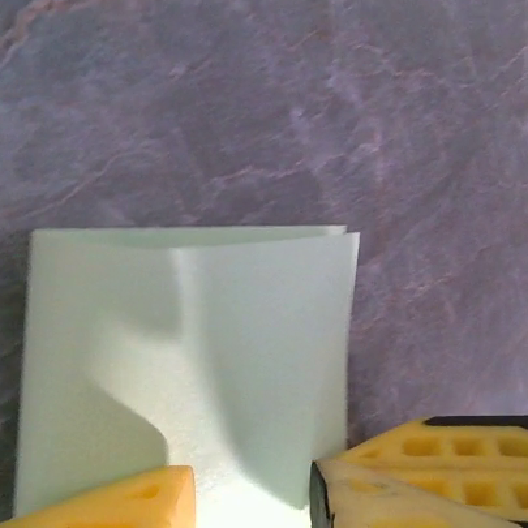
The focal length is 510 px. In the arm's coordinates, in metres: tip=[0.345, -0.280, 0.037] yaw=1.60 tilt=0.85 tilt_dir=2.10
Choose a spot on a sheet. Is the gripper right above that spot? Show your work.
Sheet: pixel (188, 348)
Where the gripper would land: (191, 459)
Offset right in the image ≈ 0.000 m
Offset up in the image ≈ 0.024 m
Image right, in the arm's axes = (cos(yaw), sin(yaw)) = (cos(1.60), sin(1.60)) = (-0.029, 1.000)
Image up, in the arm's axes = (-sin(yaw), cos(yaw)) = (-1.000, -0.029)
Move = offset right · image right + offset up · image up = 0.000 · (-0.029, 1.000) + 0.024 · (-1.000, -0.029) = (-0.024, -0.001) m
New position = tip + move = (0.345, -0.280) + (-0.024, -0.001) = (0.321, -0.281) m
Distance to move = √((-0.024)² + (-0.001)²) = 0.024 m
Lined up (within 0.02 m)? 0.024 ≥ 0.02, so no
